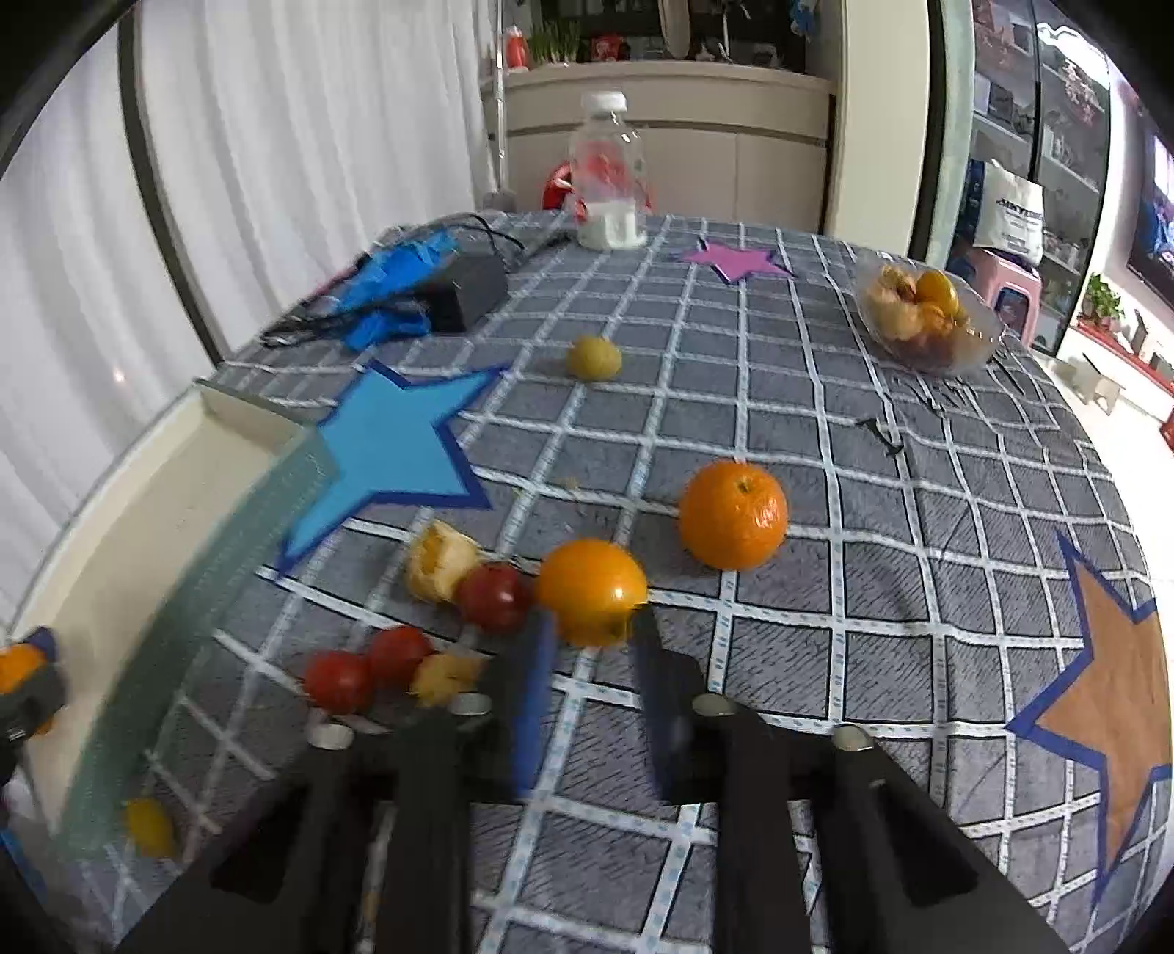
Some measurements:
[request] With a gradient filter shading the lower part of the frame, which of the red tomato at (x=496, y=596) or the lone yellow fruit at (x=595, y=358) receives heavier shading?
[reply] The red tomato.
[request] Suppose a cable pulls the plastic bottle at (x=607, y=172) and the red tomato at (x=496, y=596) toward the lens at the same speed. Does the red tomato at (x=496, y=596) arrive first?
[reply] Yes.
[request] Which is safer from a crop that removes the bottom part of the photo, the plastic bottle at (x=607, y=172) or the smooth orange fruit at (x=593, y=591)?
[reply] The plastic bottle.
